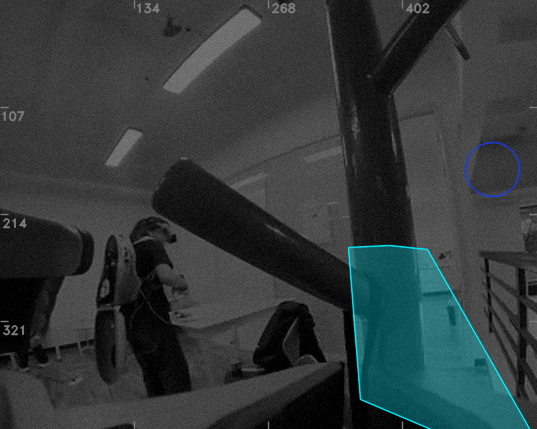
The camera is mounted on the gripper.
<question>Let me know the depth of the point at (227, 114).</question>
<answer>Roughly 3.60m.</answer>
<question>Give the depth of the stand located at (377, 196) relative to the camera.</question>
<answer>Depth: 0.10m.</answer>
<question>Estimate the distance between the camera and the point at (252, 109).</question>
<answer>Around 3.42m.</answer>
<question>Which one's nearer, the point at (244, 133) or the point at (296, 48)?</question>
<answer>The closer one is the point at (296, 48).</answer>
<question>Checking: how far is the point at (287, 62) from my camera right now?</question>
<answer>That's 2.68m.</answer>
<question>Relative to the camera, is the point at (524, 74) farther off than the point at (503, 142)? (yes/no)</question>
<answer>no</answer>
